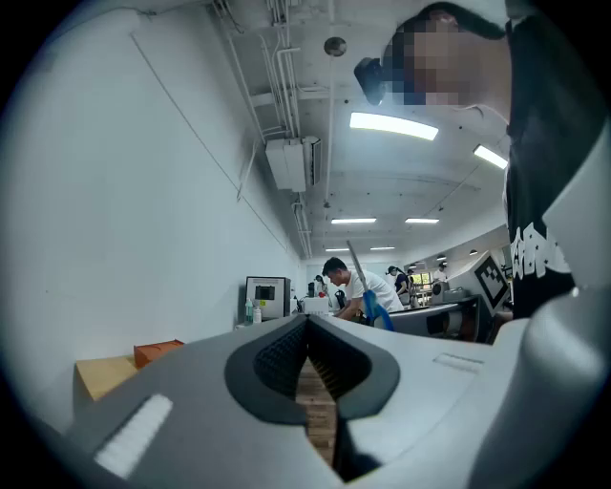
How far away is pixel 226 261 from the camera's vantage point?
1.253 m

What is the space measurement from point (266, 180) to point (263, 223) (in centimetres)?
81.8

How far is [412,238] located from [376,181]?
13.571 ft

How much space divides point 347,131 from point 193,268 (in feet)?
8.928

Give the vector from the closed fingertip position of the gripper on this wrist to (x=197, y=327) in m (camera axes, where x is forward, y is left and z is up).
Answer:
(0.687, 0.773, -0.537)

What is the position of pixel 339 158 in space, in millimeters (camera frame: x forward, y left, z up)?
(2532, -662, 1672)

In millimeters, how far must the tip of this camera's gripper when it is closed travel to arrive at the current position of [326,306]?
1709

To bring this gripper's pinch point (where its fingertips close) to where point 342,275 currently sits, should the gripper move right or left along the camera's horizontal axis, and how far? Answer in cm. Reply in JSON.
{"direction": "right", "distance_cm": 35.5}

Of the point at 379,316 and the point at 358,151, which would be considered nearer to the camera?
the point at 379,316

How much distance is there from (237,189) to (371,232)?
560.5 cm

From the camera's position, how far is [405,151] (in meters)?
2.145

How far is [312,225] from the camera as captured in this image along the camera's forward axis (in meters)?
5.430

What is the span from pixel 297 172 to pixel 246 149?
0.828 metres

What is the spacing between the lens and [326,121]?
1.822 meters

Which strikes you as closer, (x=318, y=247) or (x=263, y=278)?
(x=263, y=278)

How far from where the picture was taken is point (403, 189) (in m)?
3.230

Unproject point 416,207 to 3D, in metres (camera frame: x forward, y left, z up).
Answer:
(3.929, -3.601, 1.170)

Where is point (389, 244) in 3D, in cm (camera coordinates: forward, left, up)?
(577.3, -363.8, -5.0)

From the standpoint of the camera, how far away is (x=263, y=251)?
86.30 inches

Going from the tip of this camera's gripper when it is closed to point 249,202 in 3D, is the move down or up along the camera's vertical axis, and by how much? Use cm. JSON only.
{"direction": "up", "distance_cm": 58.2}

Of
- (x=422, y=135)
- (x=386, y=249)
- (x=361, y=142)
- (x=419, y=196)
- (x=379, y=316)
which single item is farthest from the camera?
(x=386, y=249)

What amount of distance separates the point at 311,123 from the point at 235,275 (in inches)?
94.49

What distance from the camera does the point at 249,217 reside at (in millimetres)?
1766

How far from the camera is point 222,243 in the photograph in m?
1.208

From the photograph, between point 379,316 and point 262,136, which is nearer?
point 379,316

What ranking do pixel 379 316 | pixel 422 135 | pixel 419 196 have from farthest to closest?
pixel 419 196 → pixel 422 135 → pixel 379 316

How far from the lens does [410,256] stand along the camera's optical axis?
5365mm
